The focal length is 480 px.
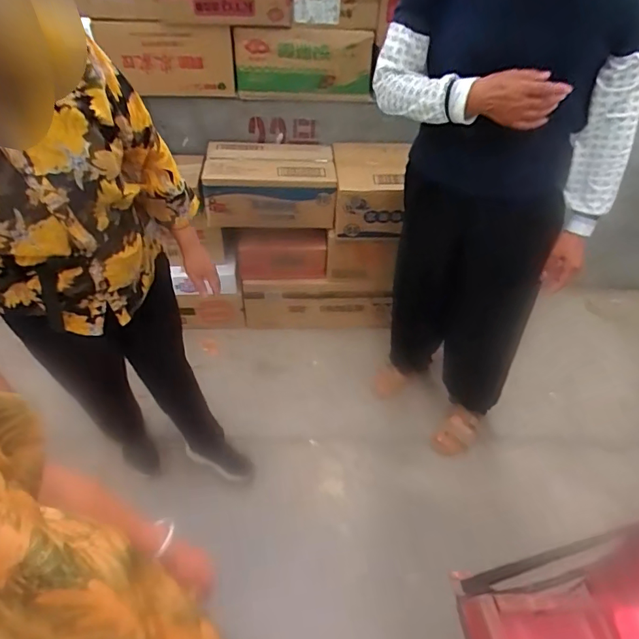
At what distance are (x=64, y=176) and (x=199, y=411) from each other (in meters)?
0.861

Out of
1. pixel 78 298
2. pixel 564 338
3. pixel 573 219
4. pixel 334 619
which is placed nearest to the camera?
pixel 78 298

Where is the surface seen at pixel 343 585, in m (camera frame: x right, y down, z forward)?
(0.063, 0.701, 1.273)

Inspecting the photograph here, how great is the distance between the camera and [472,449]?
1506 mm

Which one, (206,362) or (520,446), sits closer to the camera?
(520,446)

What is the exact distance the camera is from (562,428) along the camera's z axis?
162.2 centimetres

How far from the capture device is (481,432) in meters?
1.570

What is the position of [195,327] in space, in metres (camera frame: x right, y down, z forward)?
(-0.491, 0.030, 1.915)

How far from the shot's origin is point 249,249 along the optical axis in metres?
1.695

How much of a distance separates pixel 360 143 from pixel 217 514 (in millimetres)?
1266

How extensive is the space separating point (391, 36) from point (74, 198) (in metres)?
0.633

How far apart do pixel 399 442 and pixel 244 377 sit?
0.608 metres

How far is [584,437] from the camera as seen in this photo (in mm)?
1579

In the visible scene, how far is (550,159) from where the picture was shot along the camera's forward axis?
1.098 meters

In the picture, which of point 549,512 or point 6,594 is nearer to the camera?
point 6,594

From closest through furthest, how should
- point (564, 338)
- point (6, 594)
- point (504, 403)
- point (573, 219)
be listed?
1. point (6, 594)
2. point (573, 219)
3. point (504, 403)
4. point (564, 338)

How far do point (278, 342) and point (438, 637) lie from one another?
108.5 cm

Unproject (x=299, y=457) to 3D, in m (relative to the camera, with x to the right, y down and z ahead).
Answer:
(-0.065, 0.446, 1.566)

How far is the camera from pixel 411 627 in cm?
118.7

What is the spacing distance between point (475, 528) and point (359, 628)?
39.3 centimetres

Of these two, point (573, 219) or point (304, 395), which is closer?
point (573, 219)

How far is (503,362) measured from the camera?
1493 millimetres

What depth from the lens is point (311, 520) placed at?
4.629 feet
